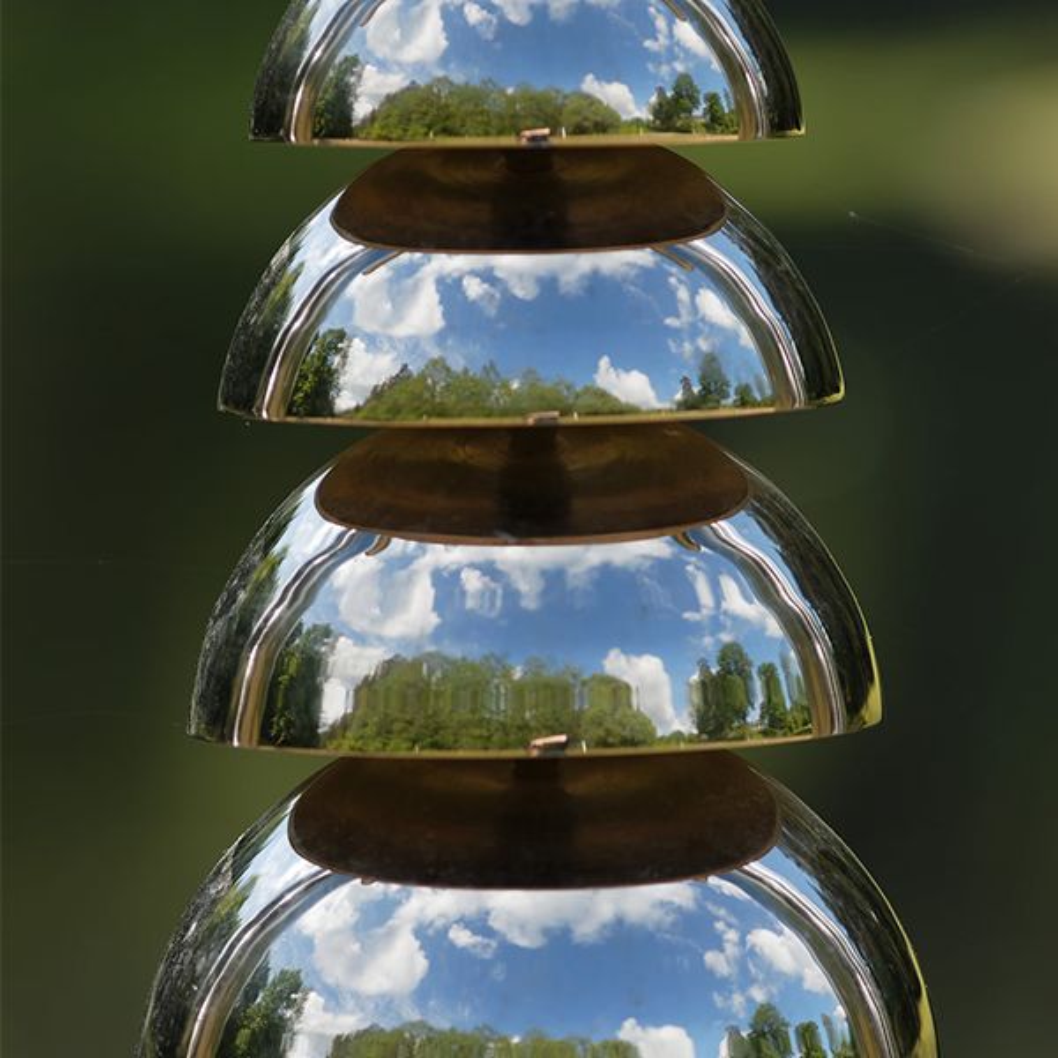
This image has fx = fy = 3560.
The maximum extent of the polished metal dome near 535,605 is roughly 92mm.
The polished metal dome near 535,605 lies at roughly 505mm from the camera.
